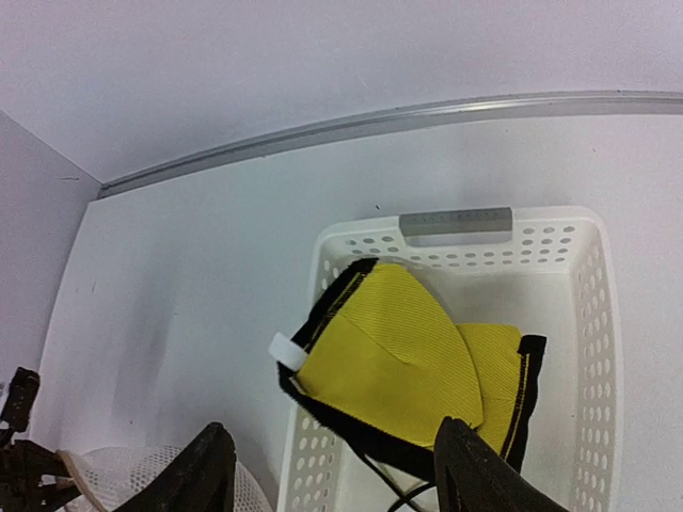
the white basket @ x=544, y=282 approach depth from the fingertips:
17.0 centimetres
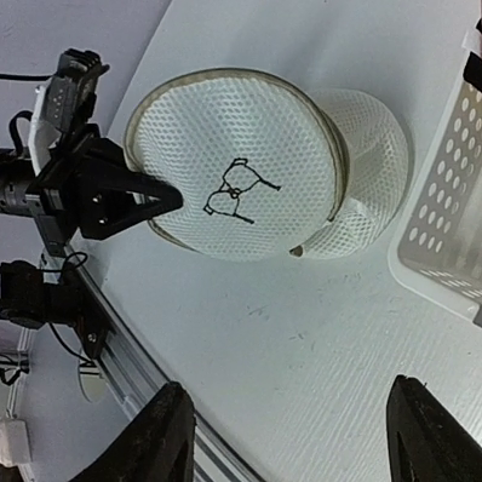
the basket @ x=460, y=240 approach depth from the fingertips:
18.3 centimetres
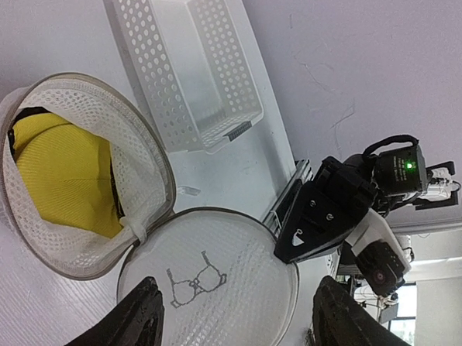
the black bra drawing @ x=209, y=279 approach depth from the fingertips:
7.3 centimetres
